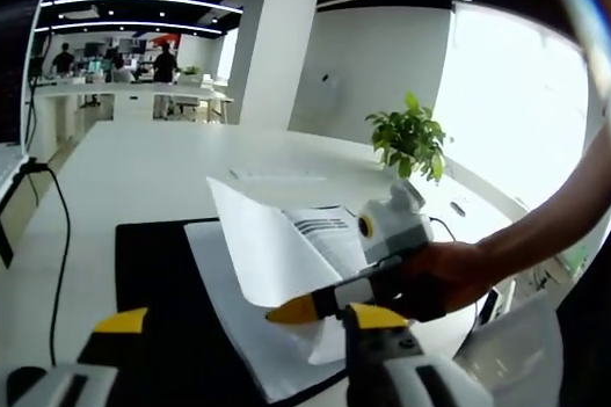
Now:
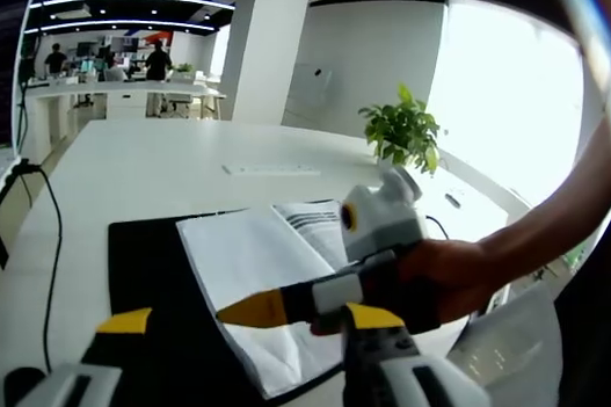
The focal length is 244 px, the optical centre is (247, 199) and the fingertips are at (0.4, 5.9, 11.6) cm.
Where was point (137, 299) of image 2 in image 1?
[141, 300]
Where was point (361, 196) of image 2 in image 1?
[374, 209]
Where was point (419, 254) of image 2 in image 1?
[424, 255]
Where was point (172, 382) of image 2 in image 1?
[175, 384]
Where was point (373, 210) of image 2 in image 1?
[386, 220]
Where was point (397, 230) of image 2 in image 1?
[406, 235]
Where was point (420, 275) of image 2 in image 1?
[424, 274]
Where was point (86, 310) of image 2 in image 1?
[92, 310]
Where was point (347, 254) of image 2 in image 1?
[366, 258]
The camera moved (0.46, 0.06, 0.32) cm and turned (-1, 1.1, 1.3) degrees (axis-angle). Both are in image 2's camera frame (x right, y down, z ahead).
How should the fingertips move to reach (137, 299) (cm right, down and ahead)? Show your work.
Match in image 1: (141, 300)
Lens distortion: too large to triangulate
Estimated depth: about 24.2 cm
Right of the camera: about -12.6 cm
Down from the camera: about 11.5 cm
Offset = (right, down, depth) - fingertips = (-12.6, 11.5, 24.2) - (0.4, 5.9, 11.6) = (-13.0, 5.6, 12.6) cm
If I closed now, would that point be between the fingertips? no
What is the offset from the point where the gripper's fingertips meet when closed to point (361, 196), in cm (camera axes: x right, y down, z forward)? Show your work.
Match in image 1: (374, 209)
Lens distortion: too large to triangulate
Estimated depth: about 18.8 cm
Right of the camera: about 9.5 cm
Down from the camera: about -0.2 cm
Offset = (right, down, depth) - fingertips = (9.5, -0.2, 18.8) - (0.4, 5.9, 11.6) = (9.1, -6.1, 7.2) cm
If I closed now, would that point be between the fingertips? no
